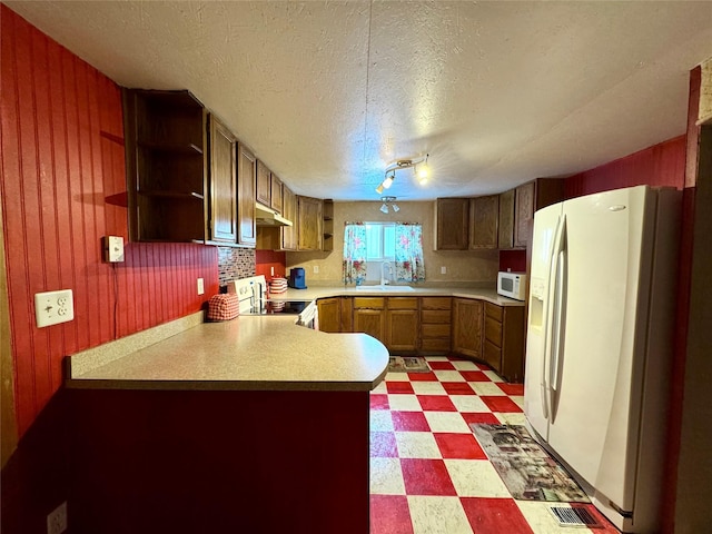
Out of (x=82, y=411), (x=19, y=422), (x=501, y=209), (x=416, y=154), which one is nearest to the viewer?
(x=19, y=422)

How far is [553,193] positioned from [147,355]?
3.44 m

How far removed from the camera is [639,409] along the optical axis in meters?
1.35

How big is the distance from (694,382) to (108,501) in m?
2.53

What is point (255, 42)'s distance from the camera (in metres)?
1.01

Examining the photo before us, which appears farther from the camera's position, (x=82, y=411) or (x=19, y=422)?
(x=82, y=411)

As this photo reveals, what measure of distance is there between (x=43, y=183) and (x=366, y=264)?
11.5ft

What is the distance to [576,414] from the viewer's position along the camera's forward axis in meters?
1.61

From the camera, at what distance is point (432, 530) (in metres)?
1.39

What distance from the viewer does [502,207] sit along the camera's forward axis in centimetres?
344

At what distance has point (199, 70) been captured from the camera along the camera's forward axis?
1168mm

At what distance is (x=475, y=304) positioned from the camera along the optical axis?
11.2 feet

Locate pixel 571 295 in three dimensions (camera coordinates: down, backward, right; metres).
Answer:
(0.16, -1.65, 1.23)

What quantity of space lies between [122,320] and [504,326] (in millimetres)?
3100

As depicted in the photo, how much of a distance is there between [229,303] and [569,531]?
2.30m

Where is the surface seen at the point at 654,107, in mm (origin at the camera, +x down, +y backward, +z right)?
(-810, -1459, 1515)

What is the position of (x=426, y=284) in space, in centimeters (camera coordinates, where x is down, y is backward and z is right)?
(25, -417, 102)

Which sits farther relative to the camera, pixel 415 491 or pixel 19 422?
pixel 415 491

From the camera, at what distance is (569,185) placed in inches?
108

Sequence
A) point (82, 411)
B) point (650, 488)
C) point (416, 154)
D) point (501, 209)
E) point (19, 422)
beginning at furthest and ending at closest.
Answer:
point (501, 209)
point (416, 154)
point (650, 488)
point (82, 411)
point (19, 422)

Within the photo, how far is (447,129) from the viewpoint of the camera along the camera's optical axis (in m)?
1.70

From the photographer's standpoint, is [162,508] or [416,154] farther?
[416,154]

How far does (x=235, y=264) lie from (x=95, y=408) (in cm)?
155
